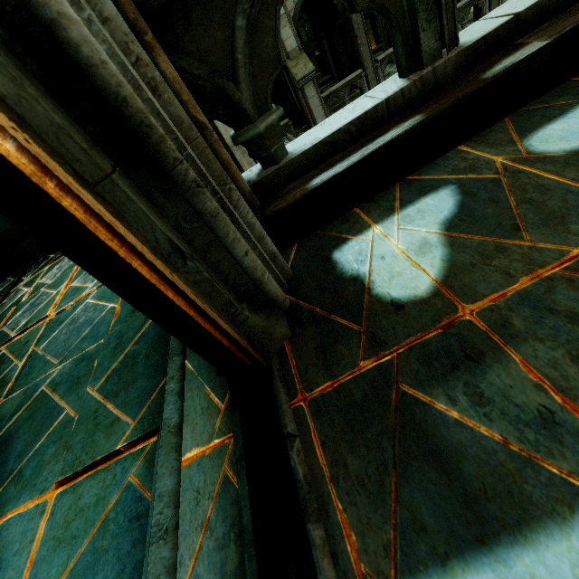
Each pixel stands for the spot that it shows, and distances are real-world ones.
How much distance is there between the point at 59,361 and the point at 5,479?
95 cm

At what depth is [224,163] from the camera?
1425mm

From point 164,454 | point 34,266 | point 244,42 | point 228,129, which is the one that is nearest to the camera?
point 164,454

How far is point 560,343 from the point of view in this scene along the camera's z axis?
2.46ft

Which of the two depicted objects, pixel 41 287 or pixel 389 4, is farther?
pixel 41 287

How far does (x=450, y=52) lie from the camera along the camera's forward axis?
57.7 inches

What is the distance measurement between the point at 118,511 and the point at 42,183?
52.7 inches

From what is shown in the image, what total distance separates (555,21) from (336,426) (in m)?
2.13

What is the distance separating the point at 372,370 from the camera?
3.08ft

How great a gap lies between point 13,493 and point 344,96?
646 inches

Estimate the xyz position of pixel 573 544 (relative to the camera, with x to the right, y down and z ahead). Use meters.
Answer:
(0.53, 0.47, 0.54)

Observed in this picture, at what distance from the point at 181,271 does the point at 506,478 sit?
1.00m

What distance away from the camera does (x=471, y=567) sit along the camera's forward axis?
578mm

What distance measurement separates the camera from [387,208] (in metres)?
1.44

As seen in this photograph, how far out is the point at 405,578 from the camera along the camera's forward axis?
610mm

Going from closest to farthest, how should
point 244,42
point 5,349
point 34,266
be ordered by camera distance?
point 244,42, point 5,349, point 34,266

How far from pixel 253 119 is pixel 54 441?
2.16 m

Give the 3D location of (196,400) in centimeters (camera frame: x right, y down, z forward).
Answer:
(-39, 46, 121)

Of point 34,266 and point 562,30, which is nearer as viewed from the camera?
point 562,30

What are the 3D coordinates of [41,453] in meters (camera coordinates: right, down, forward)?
(-1.48, 0.98, 1.72)

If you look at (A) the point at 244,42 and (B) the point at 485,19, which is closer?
(A) the point at 244,42

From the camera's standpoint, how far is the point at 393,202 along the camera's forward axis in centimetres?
145

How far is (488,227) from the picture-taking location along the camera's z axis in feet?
3.56
